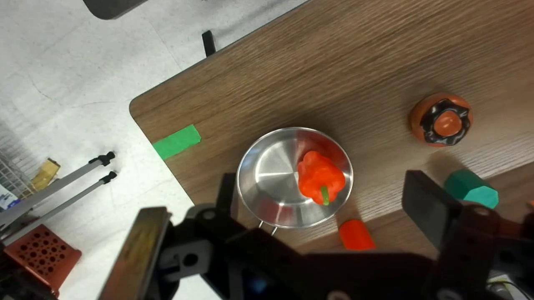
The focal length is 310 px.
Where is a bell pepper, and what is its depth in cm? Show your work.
Location: (321, 178)
Opposite edges: (298, 163), (337, 192)
Span in pixels = √((337 - 298)² + (192 - 163)²) = 49 px
Physical span ≈ 5.7 cm
Depth = focal length · physical span / span in pixels = 310 · 5.7 / 49 = 36.1 cm
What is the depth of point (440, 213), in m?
0.13
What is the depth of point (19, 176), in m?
1.22
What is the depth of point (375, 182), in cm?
39.2
